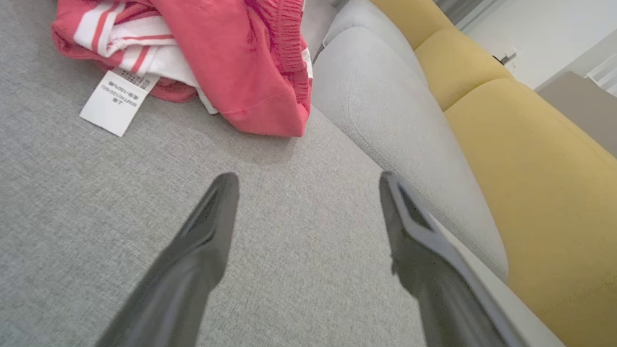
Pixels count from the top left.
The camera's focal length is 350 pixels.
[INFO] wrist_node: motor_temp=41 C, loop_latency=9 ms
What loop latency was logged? 9 ms
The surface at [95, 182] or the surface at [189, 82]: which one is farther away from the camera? the surface at [189, 82]
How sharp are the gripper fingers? They look blurry.
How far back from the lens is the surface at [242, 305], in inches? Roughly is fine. approx. 8 in
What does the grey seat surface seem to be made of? It seems to be covered in woven fabric.
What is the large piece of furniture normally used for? It is a sofa, normally used for sitting or lounging on.
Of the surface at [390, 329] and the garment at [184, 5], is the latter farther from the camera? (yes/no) no
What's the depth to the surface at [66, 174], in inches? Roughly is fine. approx. 7 in
